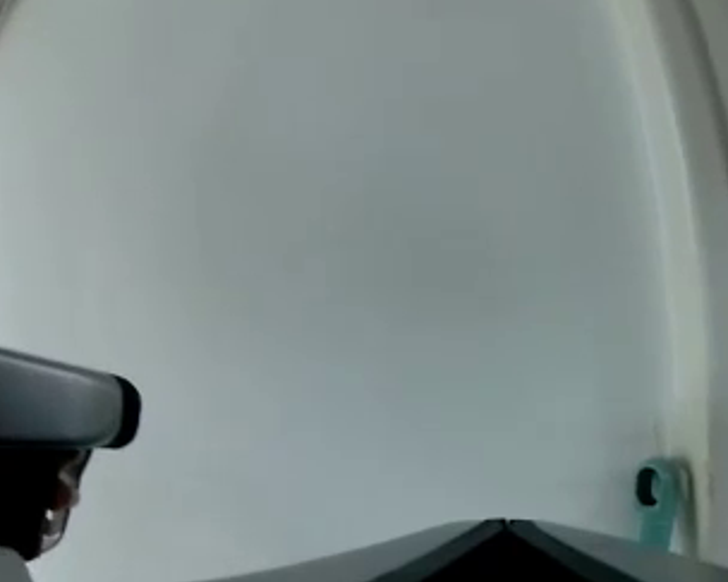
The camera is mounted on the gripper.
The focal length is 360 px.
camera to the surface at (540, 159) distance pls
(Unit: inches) Approx. 6.1 inches.
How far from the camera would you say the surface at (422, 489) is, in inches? Approx. 7.4 inches.
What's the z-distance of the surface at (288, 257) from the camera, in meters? Approx. 0.223 meters.
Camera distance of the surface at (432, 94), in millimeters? Approx. 182 millimeters.
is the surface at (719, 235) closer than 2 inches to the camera No.
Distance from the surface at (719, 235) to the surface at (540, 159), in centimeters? Approx. 9.1 centimeters.
